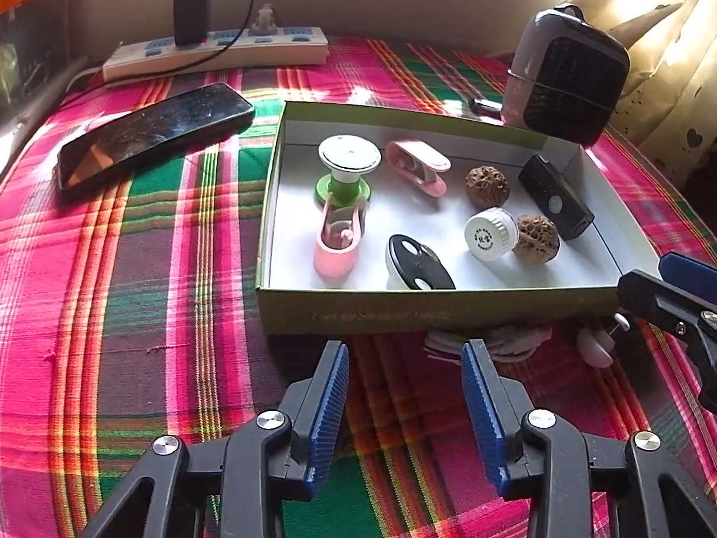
Toward the black phone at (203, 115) in the image: is the shallow green-and-white box at (499, 292) moved up or down?
up
Imagine someone sliding the pink clip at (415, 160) over to the black phone. Right or left, in the image?
left
Seen from the wrist camera, is moving the shallow green-and-white box at (499, 292) toward the black phone a move to the right or to the left?
left
